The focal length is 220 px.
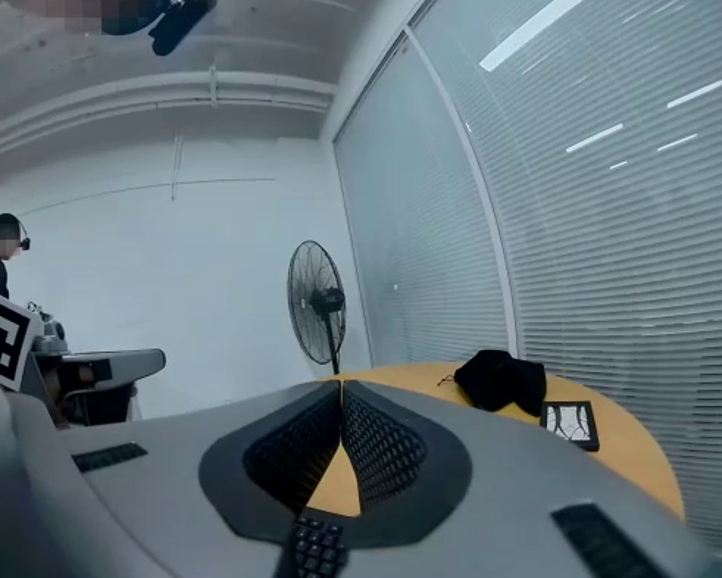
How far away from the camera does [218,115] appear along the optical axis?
1.440 metres

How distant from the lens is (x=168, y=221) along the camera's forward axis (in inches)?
50.03

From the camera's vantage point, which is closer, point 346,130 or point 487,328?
point 487,328

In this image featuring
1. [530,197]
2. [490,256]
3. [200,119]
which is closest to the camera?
[530,197]

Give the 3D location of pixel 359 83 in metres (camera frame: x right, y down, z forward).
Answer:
(0.006, -1.397, 1.154)

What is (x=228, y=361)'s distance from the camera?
1410mm

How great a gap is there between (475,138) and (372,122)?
2.540ft

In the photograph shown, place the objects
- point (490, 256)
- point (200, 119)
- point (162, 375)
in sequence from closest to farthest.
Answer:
point (490, 256), point (162, 375), point (200, 119)

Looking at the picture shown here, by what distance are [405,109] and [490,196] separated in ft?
2.183

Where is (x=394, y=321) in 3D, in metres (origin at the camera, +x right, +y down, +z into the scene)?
(0.204, 0.197, 1.338)

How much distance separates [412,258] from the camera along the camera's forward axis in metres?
1.112

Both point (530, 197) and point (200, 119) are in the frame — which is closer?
point (530, 197)

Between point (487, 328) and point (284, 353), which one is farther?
point (284, 353)

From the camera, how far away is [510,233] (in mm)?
653

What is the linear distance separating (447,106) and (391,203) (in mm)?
568

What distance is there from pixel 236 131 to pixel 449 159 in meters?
1.854

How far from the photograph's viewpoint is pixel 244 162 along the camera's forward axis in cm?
154.5

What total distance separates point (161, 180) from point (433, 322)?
7.084 ft

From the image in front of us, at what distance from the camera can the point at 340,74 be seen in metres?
1.327

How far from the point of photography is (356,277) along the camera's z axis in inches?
66.71

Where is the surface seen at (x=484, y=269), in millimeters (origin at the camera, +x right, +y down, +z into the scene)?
(461, -65, 773)

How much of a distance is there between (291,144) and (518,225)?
76.94 inches

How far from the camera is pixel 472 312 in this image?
84.9 cm
